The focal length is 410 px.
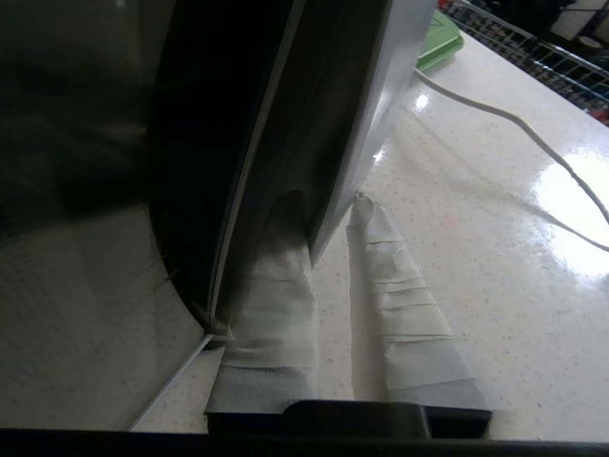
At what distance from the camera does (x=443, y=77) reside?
1.632 ft

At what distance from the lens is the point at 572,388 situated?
1.081 ft

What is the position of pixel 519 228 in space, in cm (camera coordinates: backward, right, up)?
(-40.7, 21.2, 0.0)

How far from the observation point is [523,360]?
331 mm

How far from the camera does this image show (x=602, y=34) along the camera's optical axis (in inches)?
32.54

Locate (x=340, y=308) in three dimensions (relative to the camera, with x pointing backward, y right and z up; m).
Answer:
(-0.295, 0.026, -0.058)

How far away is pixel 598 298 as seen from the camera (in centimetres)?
38.6

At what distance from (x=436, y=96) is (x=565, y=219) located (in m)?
0.19

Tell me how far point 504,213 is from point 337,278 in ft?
0.68

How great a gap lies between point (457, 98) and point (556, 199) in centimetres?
15.5

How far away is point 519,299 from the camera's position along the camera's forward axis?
1.192 feet

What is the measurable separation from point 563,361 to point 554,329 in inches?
1.09

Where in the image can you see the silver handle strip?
(372, 108)

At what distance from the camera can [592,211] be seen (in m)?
0.45

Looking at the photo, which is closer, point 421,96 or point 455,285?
point 455,285

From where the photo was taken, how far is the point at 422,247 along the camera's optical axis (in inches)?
14.40
